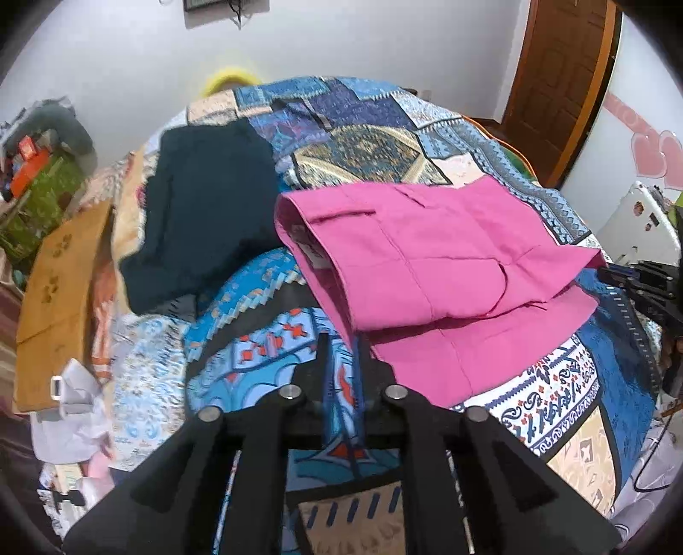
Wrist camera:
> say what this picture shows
A robot gripper is over a bed with a patterned patchwork cover, with a pink garment and a dark folded garment lying on it.
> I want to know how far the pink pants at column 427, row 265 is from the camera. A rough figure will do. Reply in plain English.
The pink pants at column 427, row 265 sit about 15 cm away.
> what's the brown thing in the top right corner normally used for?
Closing off a doorway
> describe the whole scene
A bed with a colorful patchwork-patterned cover fills most of the view, with a pink garment and a dark one laid on top. Black gripper parts come in from the bottom, and another black device is at the right edge. Cardboard and assorted clutter sit to the left, with a white wall and a brown door behind.
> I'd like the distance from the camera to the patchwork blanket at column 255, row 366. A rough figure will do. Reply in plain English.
The patchwork blanket at column 255, row 366 sits about 16 cm away.
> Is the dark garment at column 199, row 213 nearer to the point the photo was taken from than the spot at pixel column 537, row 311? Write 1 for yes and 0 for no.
0
